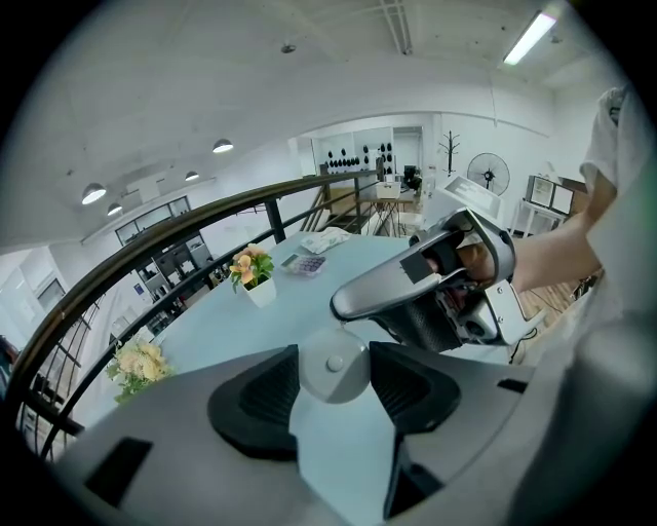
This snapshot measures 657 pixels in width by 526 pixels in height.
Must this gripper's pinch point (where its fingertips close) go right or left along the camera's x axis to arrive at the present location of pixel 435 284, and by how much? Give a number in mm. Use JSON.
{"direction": "right", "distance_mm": 62}

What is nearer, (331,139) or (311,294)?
(311,294)

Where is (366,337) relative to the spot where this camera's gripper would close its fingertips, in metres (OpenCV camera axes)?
(0.058, 0.080, 0.162)

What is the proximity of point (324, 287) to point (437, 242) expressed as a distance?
1.087ft

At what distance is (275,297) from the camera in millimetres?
390

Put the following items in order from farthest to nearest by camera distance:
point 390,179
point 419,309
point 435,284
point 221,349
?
1. point 390,179
2. point 221,349
3. point 419,309
4. point 435,284

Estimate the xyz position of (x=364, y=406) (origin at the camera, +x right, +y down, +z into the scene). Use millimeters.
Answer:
(47, 200, 173)

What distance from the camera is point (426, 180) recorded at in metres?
3.122

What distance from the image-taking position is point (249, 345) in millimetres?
279

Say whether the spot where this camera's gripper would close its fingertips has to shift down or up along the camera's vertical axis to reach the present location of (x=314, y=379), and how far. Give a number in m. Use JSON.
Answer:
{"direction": "down", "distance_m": 0.021}

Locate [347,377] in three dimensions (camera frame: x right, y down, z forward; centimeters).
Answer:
(1.0, 7.2, 8.7)

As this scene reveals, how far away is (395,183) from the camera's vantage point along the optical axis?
139.4 cm

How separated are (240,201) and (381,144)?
4.766 metres

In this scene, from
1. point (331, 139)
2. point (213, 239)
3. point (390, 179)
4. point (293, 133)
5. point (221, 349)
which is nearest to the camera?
point (221, 349)

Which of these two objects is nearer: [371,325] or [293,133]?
[371,325]

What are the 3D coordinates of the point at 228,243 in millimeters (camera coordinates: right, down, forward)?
(-3959, -851, 5290)

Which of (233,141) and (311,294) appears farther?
(233,141)

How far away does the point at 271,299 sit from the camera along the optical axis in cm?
38.1

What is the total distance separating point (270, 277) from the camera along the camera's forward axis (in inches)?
14.26

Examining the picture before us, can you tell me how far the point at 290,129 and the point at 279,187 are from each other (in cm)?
373.7

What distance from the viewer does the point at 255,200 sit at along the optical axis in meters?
0.658

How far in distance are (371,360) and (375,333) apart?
204 mm

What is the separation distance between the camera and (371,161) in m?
4.024

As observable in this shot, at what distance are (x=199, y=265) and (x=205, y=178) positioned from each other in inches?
136.65

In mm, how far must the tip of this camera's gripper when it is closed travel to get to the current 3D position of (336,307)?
23

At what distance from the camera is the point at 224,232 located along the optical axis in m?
5.328

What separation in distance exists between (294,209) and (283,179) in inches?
49.98
